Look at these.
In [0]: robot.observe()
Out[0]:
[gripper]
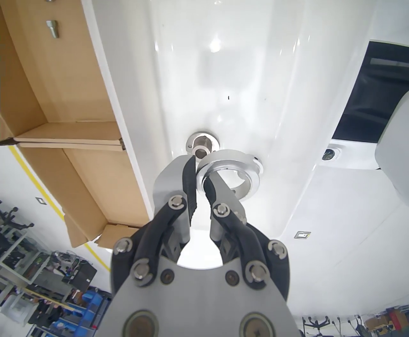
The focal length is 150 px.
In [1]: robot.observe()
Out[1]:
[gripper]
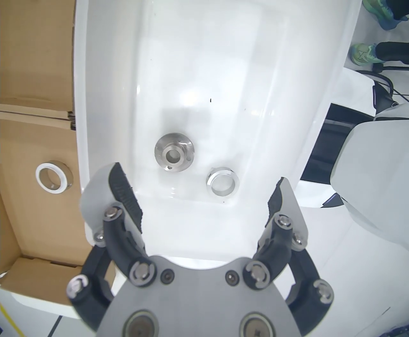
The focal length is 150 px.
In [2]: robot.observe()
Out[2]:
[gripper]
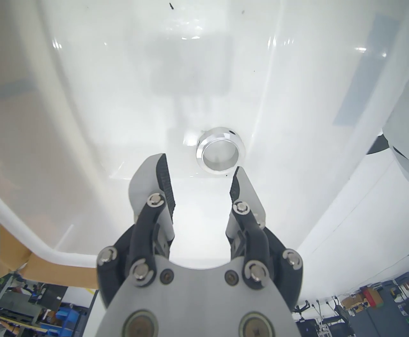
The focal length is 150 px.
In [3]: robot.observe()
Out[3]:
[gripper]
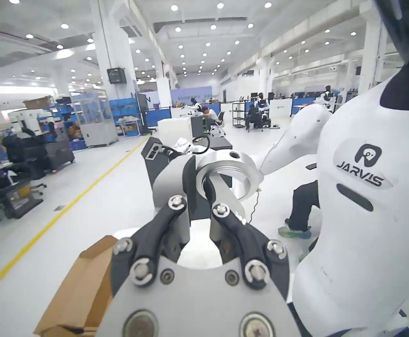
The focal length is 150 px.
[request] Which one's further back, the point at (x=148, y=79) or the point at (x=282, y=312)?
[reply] the point at (x=148, y=79)
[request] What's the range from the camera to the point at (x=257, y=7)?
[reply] 5.091 m
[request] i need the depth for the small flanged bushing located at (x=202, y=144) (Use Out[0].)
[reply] 0.230 m
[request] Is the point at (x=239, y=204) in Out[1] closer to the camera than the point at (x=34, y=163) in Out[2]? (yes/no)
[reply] no
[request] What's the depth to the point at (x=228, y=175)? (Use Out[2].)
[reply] 0.187 m
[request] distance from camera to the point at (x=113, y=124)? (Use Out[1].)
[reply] 0.203 m
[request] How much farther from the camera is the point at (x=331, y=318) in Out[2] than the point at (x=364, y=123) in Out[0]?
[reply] 3.068 m
